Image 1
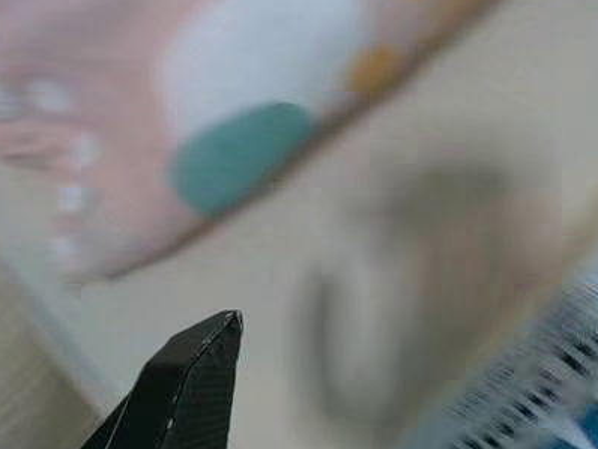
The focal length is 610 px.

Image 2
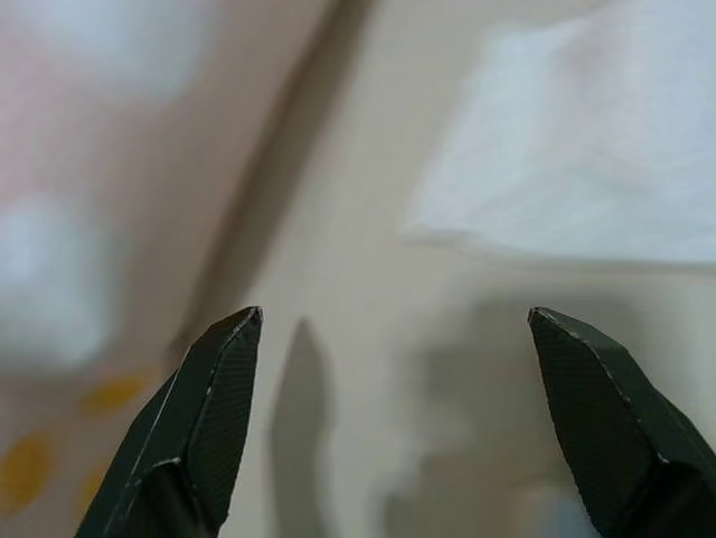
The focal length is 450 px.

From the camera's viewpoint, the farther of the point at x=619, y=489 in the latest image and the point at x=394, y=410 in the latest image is the point at x=394, y=410 in the latest image.
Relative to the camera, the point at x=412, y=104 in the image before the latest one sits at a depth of 23 cm.
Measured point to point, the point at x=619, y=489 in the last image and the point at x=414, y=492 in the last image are 5 cm apart.
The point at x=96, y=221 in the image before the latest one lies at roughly 22 cm from the camera.
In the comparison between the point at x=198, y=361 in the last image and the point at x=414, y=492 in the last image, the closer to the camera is the point at x=198, y=361 in the last image.
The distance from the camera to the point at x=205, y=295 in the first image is 23 cm.
